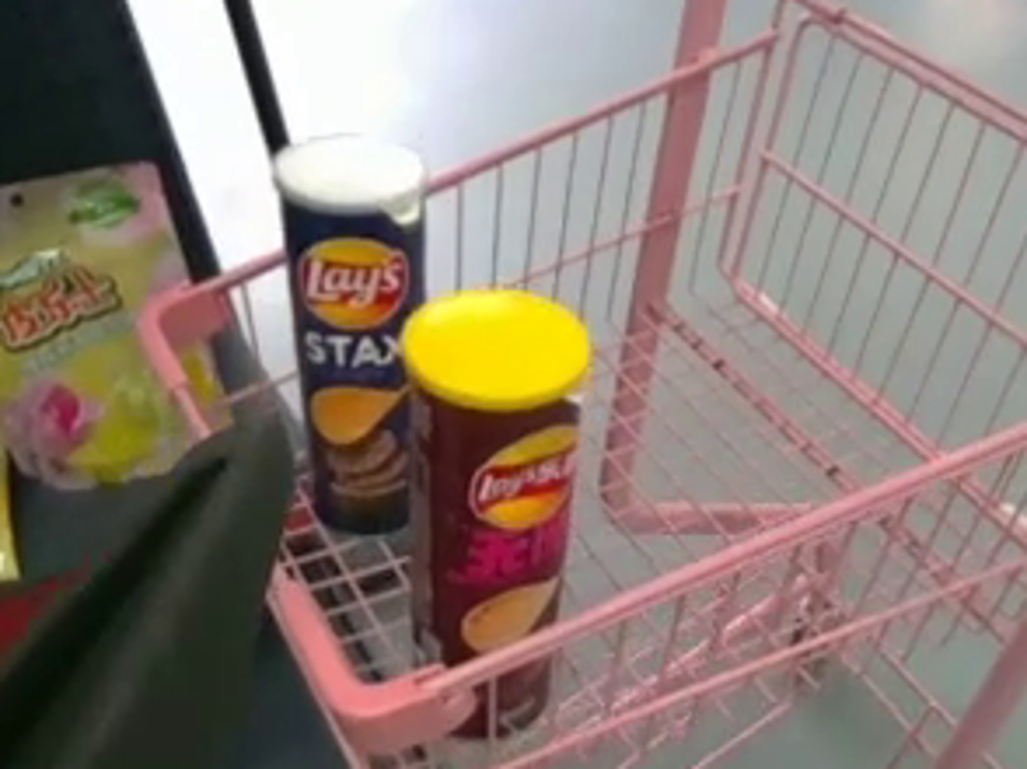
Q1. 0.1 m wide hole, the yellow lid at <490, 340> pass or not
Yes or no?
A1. Yes

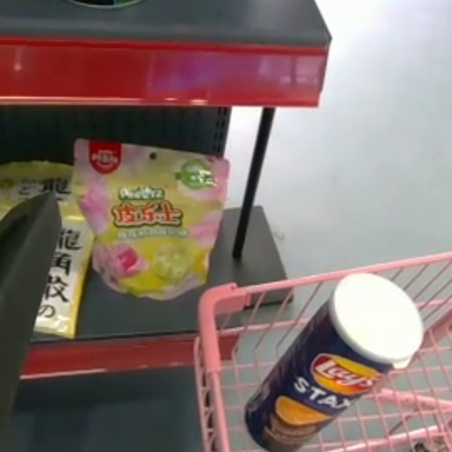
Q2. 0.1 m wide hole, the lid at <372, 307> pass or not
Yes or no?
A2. Yes

